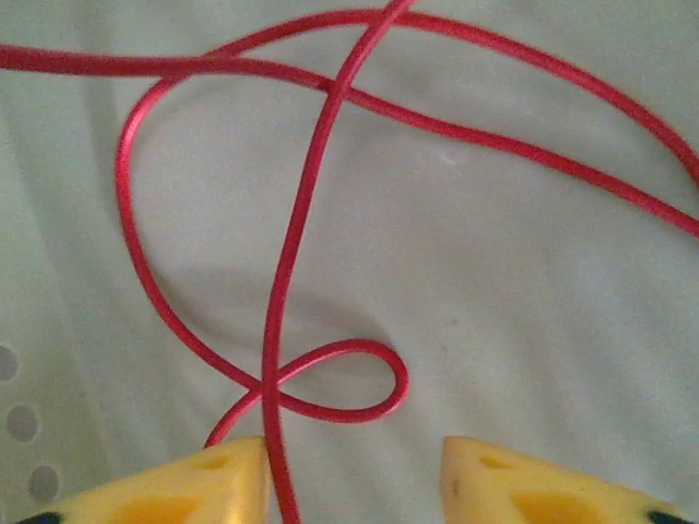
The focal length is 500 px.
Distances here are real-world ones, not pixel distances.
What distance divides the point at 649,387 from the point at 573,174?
0.051 metres

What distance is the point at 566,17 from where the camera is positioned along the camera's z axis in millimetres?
110

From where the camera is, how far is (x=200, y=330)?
0.126m

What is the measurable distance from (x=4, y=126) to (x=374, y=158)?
0.099 meters

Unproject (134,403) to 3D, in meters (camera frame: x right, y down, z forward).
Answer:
(-0.057, 0.037, 0.130)

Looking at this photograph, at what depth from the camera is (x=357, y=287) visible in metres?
0.120

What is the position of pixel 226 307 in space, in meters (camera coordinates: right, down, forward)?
(-0.031, 0.011, 0.125)

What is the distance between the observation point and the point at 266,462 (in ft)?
0.299

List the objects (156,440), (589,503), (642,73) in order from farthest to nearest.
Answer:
(156,440), (642,73), (589,503)

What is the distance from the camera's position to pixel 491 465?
0.078 metres

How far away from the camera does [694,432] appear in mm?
109

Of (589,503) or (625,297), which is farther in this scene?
(625,297)

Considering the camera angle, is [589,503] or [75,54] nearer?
[589,503]

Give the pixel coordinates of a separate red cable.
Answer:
(310, 179)

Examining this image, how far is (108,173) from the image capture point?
12.8cm

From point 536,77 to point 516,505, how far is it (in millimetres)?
89

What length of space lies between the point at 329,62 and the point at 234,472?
0.092 m

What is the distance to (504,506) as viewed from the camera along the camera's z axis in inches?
2.57
